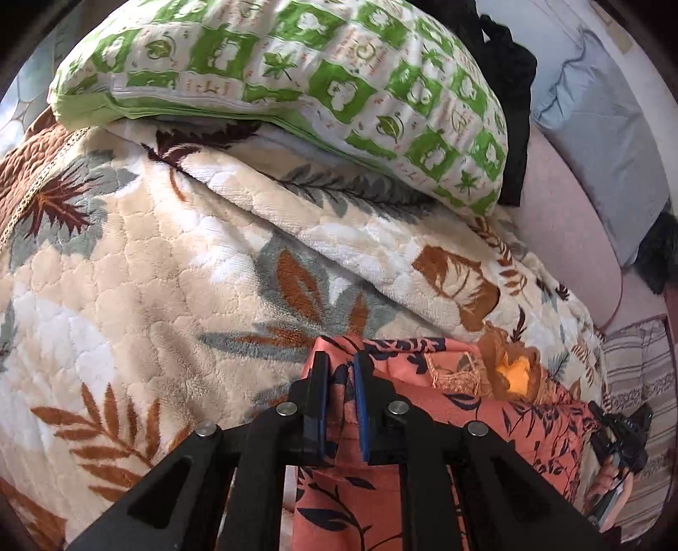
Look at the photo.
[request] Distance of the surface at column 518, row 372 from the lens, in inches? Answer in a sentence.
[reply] The surface at column 518, row 372 has a depth from the camera of 9.1 inches.
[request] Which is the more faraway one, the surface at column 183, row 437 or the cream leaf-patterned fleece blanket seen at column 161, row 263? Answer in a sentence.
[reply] Of the surface at column 183, row 437 and the cream leaf-patterned fleece blanket seen at column 161, row 263, the one with the larger depth is the cream leaf-patterned fleece blanket seen at column 161, row 263.
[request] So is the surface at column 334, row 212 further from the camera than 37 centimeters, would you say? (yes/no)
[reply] No.
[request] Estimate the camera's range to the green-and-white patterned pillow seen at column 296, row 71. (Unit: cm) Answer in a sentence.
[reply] The distance from the camera to the green-and-white patterned pillow seen at column 296, row 71 is 13.1 centimeters.
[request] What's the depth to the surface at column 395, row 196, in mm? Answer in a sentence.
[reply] The surface at column 395, row 196 lies at roughly 261 millimeters from the camera.
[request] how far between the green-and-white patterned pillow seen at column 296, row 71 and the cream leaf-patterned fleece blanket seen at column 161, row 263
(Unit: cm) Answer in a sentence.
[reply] Taking depth into account, the green-and-white patterned pillow seen at column 296, row 71 and the cream leaf-patterned fleece blanket seen at column 161, row 263 are 15.7 centimeters apart.
